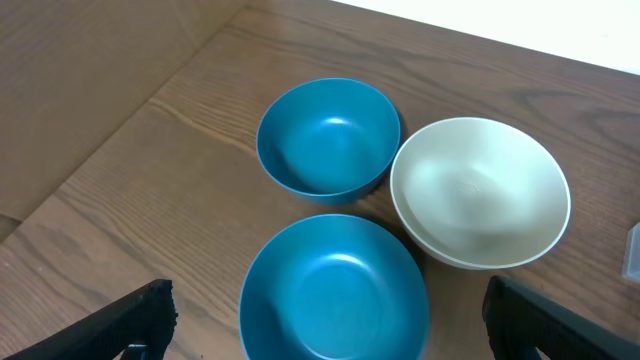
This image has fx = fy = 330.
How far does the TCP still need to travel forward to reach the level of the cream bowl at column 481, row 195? 265 millimetres
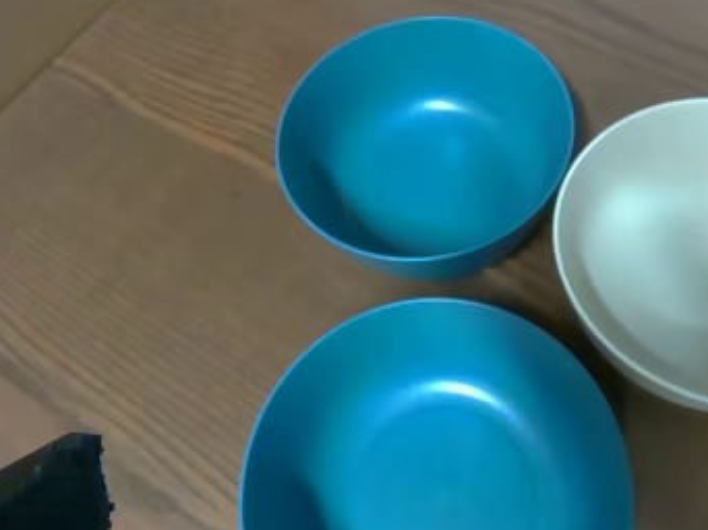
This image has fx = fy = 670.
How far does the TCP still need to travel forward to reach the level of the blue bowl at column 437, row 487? 176 millimetres
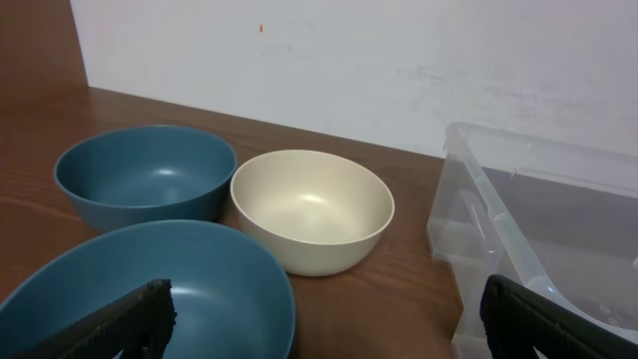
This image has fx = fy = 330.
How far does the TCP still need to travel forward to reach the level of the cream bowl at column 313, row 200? 290 millimetres
